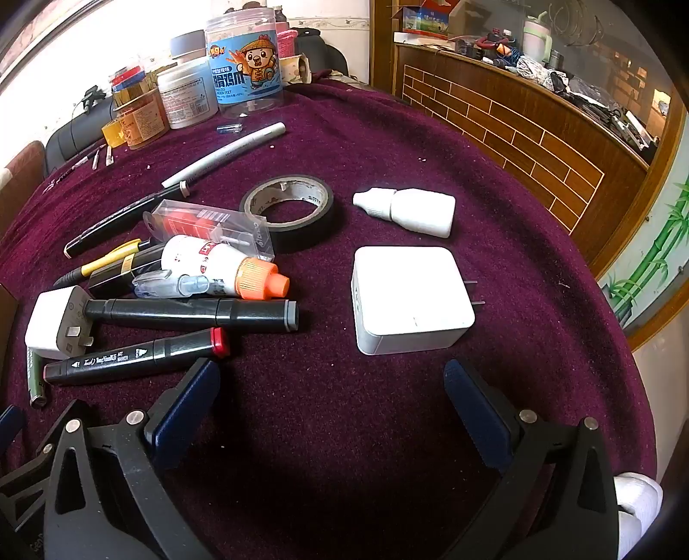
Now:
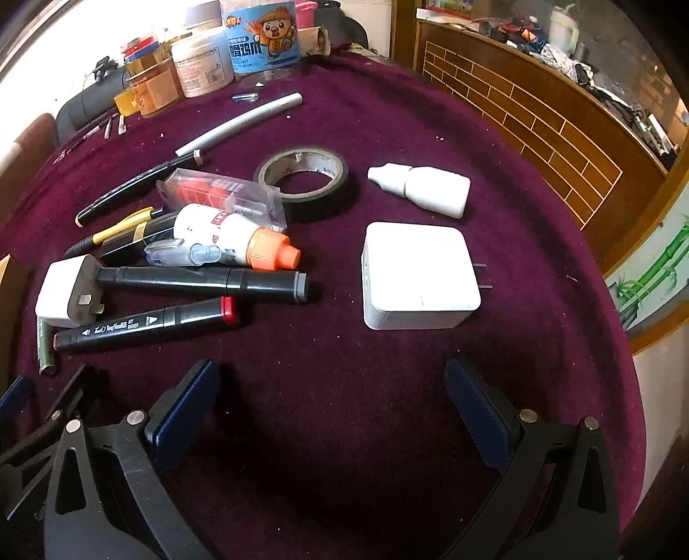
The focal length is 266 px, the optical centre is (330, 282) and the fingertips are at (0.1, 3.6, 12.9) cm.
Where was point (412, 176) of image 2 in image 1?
[397, 199]
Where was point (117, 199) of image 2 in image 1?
[105, 231]
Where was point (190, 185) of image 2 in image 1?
[177, 216]
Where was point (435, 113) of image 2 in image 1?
[417, 135]
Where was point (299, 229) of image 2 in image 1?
[286, 258]
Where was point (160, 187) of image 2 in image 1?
[147, 218]
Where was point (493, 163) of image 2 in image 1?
[476, 180]
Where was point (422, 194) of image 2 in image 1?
[408, 216]
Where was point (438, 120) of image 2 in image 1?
[420, 142]
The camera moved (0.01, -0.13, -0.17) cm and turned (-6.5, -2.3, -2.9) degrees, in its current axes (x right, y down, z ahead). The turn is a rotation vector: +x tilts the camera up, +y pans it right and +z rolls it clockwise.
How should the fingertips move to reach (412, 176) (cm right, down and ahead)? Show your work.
In image 1: (397, 199)
Lens distortion: small
With the camera's turn undone = (397, 199) rotated by (6.5, 2.3, 2.9) degrees = (417, 167)
Parallax in y = 167 - 176 = -9 px, too small to triangulate
Depth ≈ 14.5 cm
Right of the camera ≈ 4.9 cm
Down from the camera ≈ -6.4 cm
Offset = (right, down, depth) - fingertips = (4.9, -6.4, 14.5) - (0.1, 3.6, 12.9) = (4.8, -10.0, 1.6) cm
If I closed now, would that point be between the fingertips? no
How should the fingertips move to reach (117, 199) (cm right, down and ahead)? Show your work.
In image 1: (105, 231)
Lens distortion: too large to triangulate
Depth ≈ 16.9 cm
Right of the camera ≈ -18.7 cm
Down from the camera ≈ -7.3 cm
Offset = (right, down, depth) - fingertips = (-18.7, -7.3, 16.9) - (0.1, 3.6, 12.9) = (-18.8, -10.9, 4.0) cm
If I closed now, would that point be between the fingertips? no
